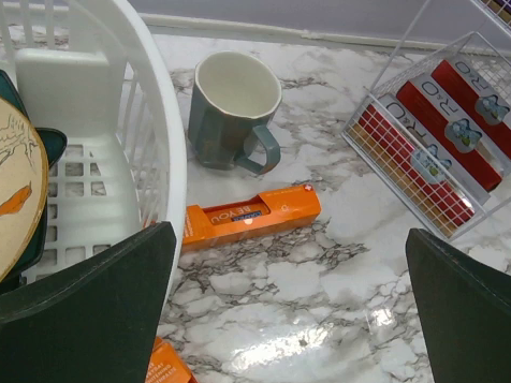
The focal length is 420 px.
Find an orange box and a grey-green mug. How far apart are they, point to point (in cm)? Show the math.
Orange box: at (289, 207), depth ≈ 43.4 cm
Grey-green mug: at (236, 91), depth ≈ 41.1 cm
Gap in the image plane ≈ 12.5 cm
Depth gap = 43.4 − 41.1 = 2.3 cm
Total distance = √(gap in the image plane² + depth gap²) = √(12.5² + 2.3²) = 12.7 cm
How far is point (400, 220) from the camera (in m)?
0.525
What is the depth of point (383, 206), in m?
0.527
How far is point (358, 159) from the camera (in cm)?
55.0
